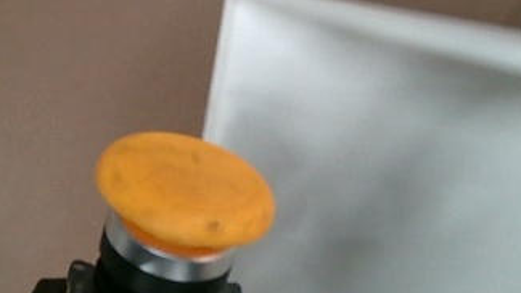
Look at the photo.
**Question:** To pick up the orange-capped button at [195, 198], how wide is it across, in cm? Number only.
**Answer:** 3.7

**Question:** Tell me the distance from the viewpoint to the orange-capped button at [195, 198]. [cm] Number only.
**Answer:** 12.6

